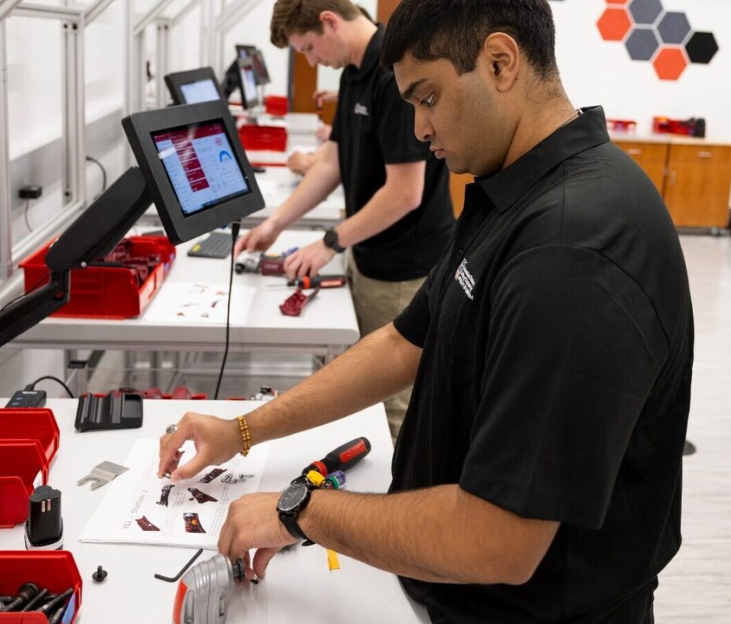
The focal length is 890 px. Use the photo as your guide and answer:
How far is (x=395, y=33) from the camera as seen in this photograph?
1054 millimetres

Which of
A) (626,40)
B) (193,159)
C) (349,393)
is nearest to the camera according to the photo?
(349,393)

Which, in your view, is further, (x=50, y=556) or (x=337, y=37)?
(x=337, y=37)

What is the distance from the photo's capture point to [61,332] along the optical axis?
6.69 feet

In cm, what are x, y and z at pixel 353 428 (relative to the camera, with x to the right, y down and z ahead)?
(-2, 21, 160)

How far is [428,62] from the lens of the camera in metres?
1.02

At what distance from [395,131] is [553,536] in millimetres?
1644

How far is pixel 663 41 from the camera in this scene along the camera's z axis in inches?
294

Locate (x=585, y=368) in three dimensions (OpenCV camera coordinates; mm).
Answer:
(207, 53, 837)

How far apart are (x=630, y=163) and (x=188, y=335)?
1.28 m

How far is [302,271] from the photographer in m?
2.40

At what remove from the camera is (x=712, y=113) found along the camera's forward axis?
768cm

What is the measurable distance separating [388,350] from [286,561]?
0.39 meters

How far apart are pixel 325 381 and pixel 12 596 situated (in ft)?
1.88

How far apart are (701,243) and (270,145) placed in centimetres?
411

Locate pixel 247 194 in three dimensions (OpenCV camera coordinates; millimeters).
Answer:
(-272, -271, 2034)

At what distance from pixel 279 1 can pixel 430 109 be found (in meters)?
1.68

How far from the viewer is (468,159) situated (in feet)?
3.54

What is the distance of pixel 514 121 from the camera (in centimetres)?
104

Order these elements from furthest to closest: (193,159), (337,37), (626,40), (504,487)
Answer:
(626,40) → (337,37) → (193,159) → (504,487)

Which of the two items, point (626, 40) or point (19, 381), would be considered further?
point (626, 40)

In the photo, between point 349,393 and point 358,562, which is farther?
point 349,393

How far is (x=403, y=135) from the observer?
235 cm
